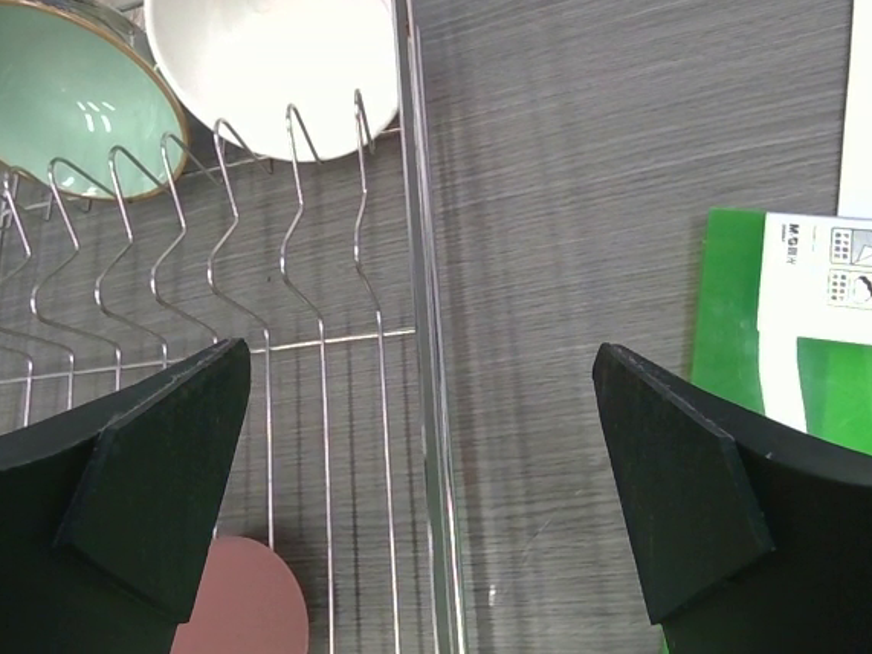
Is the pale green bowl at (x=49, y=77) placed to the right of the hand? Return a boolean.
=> False
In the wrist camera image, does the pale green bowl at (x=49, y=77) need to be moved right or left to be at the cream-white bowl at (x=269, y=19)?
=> Right
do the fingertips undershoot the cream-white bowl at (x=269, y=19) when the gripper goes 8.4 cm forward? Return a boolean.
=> True
